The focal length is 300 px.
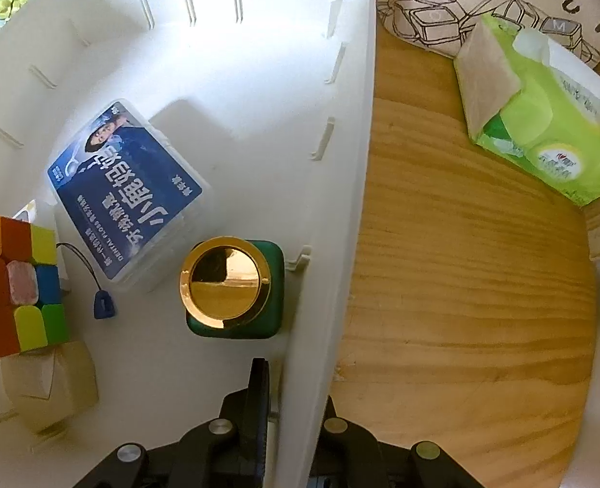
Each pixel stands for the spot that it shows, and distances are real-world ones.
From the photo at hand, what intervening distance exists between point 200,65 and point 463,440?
0.292 m

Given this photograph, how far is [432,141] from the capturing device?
6.83 inches

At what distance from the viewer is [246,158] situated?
0.507ft

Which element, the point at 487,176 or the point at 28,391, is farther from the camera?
the point at 487,176

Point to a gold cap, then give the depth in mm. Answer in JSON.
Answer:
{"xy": [232, 287], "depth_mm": 103}

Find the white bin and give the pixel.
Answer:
[336,258]

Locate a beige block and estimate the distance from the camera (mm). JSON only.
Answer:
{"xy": [51, 383], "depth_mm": 93}

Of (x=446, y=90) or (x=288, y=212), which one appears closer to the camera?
(x=288, y=212)

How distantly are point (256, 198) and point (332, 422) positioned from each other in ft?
0.359

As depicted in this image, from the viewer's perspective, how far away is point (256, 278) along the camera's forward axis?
0.104 meters

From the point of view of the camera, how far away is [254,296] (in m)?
0.102

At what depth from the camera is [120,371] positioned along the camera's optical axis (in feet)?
0.406

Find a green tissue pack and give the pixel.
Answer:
(539, 132)

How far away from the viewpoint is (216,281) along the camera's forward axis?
10.4cm

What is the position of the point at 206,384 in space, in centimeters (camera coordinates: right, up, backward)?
(-4.4, -6.7, -12.7)

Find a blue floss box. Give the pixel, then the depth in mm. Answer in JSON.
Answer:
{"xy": [130, 190], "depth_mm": 110}

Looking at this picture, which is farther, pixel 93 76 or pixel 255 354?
pixel 93 76

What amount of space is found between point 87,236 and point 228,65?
0.462 ft

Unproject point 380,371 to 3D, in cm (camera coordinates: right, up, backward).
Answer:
(4.2, -6.4, -13.9)

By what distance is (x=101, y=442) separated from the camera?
0.112m

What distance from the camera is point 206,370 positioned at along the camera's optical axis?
0.421ft

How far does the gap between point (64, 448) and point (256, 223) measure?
0.183 metres
